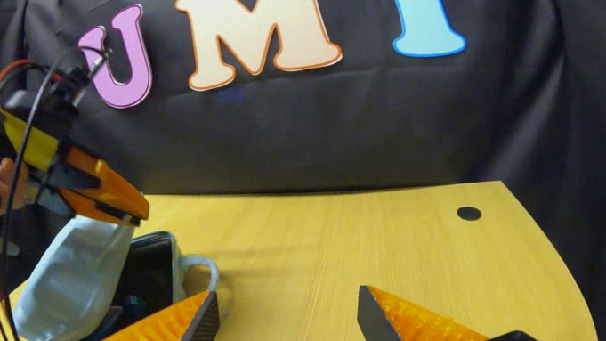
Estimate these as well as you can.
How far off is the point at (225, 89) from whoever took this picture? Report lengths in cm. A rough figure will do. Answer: 64 cm
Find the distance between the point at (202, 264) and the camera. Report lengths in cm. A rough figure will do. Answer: 46 cm
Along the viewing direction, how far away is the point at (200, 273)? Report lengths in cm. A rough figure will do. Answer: 48 cm
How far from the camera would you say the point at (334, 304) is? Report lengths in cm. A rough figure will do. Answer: 39 cm
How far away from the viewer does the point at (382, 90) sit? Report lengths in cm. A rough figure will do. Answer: 60 cm
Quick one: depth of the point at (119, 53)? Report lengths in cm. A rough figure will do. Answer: 61 cm
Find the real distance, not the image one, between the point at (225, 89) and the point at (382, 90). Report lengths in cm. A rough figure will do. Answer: 37 cm
